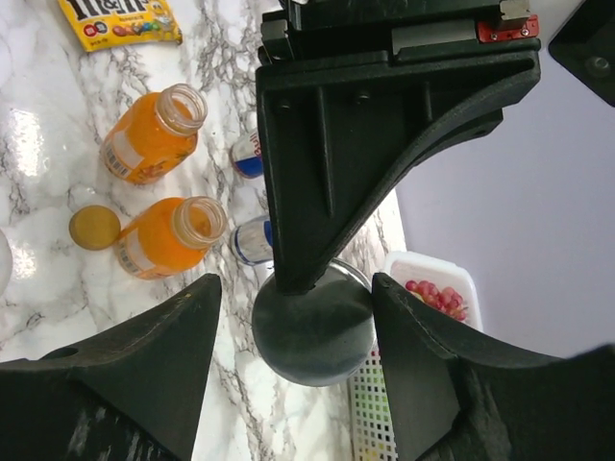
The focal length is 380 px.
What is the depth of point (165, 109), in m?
0.300
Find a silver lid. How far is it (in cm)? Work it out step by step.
Position in the image: (312, 341)
Edge pixels: (306, 292), (330, 384)
Size in the image = √((330 − 306)² + (384 − 292)²) = 95 px
True size ≈ 3.9 cm
Distance from the camera = focal length × true size ÷ size in the image = 380 × 3.9 ÷ 95 = 15.6 cm
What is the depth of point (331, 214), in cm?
14.6
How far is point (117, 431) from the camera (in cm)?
6.9
